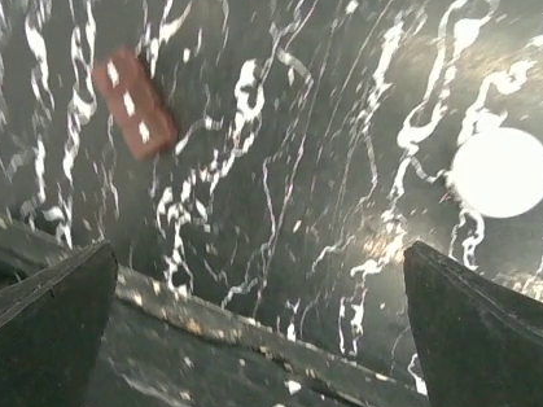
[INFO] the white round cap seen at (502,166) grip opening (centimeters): 4.8
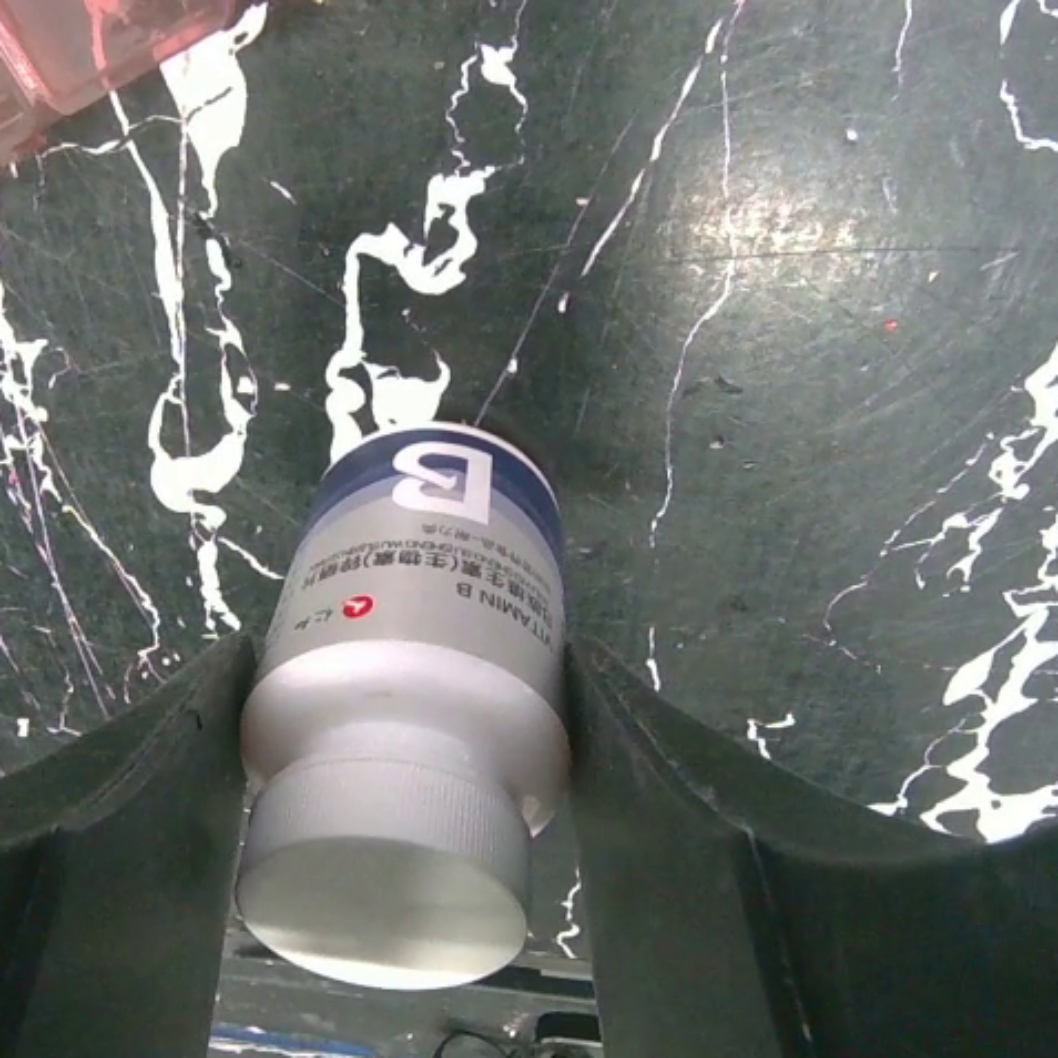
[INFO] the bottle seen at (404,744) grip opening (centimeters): 4.3
